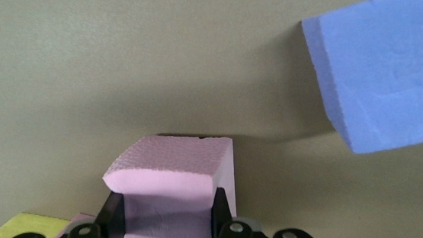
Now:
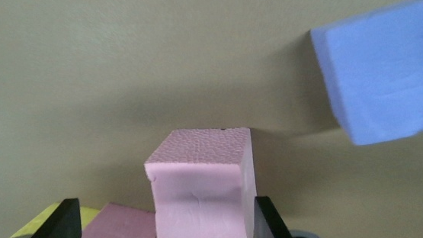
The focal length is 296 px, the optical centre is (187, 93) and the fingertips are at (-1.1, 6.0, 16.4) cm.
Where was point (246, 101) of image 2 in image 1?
[229, 102]
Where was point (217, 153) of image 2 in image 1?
[188, 161]
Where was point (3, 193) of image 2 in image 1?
out of view
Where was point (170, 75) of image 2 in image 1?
[145, 72]
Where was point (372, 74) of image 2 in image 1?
[373, 69]
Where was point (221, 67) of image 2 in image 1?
[201, 63]
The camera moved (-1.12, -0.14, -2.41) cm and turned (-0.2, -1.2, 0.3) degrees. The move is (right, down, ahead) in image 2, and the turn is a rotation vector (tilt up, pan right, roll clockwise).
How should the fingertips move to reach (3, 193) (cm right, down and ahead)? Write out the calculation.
Match in image 1: out of view, so can't triangulate
Depth by eye ≈ 30.5 cm
Right of the camera ≈ -19.2 cm
Down from the camera ≈ 10.4 cm
Offset = (right, down, depth) - fingertips = (-19.2, 10.4, 30.5) - (-1.1, 6.0, 16.4) = (-18.1, 4.4, 14.1) cm
Between the fingers? no
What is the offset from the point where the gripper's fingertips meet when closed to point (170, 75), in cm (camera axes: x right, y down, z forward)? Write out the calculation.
Match in image 1: (145, 72)
Lens distortion: small
Without the rotation = (145, 72) rotated by (0.2, 1.2, -0.3) degrees = (151, 71)
Disparity in x = 151 - 170 = -19 px
Pixels from centre = 151 - 187 = -36 px
Depth = (focal length · move right - pixels from centre · move ahead) / disparity = (296 · (-1.12) - (-36) · (-2.41)) / (-19) = (-331.52 - 86.76) / (-19) = -418.28 / (-19) = 22.0 cm
Right of the camera = (x - centre x) · depth / focal length = (170 - 187) · 22.0 / 296 = -1.3 cm
Down from the camera = (y - centre y) · depth / focal length = (75 - 93) · 22.0 / 296 = -1.3 cm
Offset = (right, down, depth) - fingertips = (-1.3, -1.3, 22.0) - (-1.1, 6.0, 16.4) = (-0.2, -7.3, 5.6) cm
Between the fingers? no
